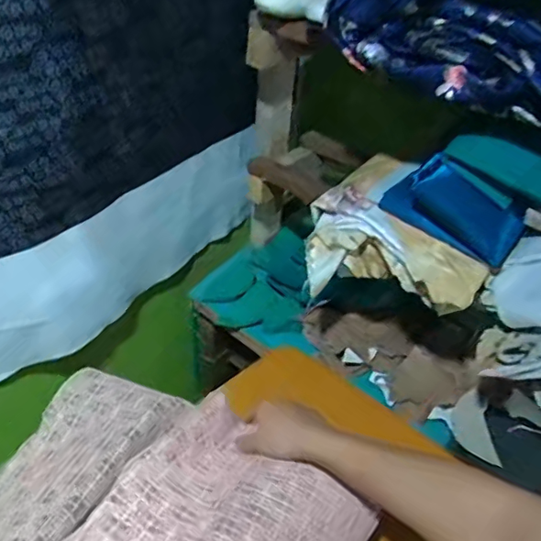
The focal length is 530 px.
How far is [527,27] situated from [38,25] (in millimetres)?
523

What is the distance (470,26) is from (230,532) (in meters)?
0.567

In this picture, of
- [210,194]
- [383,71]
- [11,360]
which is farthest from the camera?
[210,194]

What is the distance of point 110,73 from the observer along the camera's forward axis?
0.693m

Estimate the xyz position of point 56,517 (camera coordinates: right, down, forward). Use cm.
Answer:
(-21.6, 24.8, 53.2)

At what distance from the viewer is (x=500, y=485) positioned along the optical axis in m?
0.408

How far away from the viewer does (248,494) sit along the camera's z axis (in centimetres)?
51.9

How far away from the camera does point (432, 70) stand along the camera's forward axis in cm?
60.0

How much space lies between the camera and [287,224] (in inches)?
43.19

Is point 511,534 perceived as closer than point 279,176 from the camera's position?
Yes

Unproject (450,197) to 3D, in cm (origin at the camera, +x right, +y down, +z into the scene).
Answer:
(22.2, -9.2, 68.0)

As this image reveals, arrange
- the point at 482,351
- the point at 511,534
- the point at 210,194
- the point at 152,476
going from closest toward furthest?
the point at 511,534, the point at 152,476, the point at 482,351, the point at 210,194

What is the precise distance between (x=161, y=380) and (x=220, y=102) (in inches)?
24.44

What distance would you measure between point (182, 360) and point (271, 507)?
71.1 centimetres

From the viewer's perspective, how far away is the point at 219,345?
1206 mm

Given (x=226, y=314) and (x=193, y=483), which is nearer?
(x=193, y=483)

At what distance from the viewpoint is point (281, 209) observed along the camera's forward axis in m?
1.079

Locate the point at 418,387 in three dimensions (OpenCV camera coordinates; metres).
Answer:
(0.241, 0.191, 0.913)

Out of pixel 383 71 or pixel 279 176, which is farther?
pixel 279 176

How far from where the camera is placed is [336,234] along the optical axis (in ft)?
2.473

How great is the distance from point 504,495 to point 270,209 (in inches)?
29.73

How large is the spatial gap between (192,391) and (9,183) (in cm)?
69.4

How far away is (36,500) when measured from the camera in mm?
559
